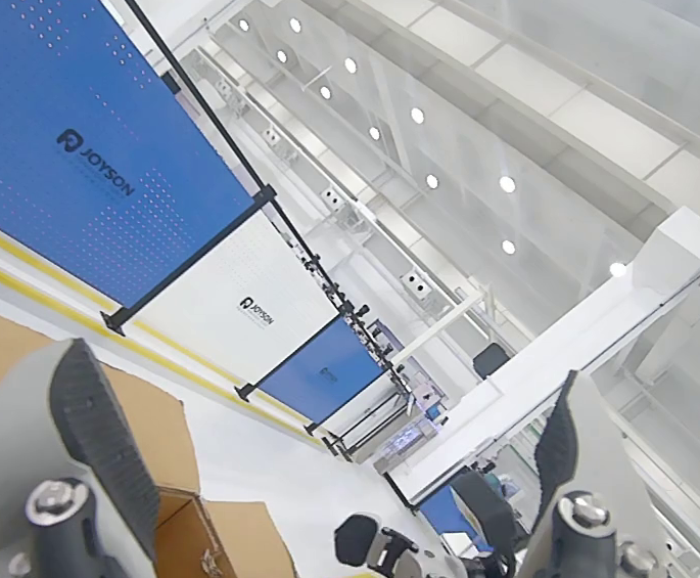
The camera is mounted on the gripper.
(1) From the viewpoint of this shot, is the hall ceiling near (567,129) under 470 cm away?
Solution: nope
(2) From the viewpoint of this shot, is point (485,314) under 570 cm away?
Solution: nope
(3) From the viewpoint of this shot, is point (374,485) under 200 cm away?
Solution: nope
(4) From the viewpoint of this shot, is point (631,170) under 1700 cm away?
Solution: yep
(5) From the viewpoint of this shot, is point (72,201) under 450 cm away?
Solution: yep
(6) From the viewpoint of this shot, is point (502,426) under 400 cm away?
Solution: nope
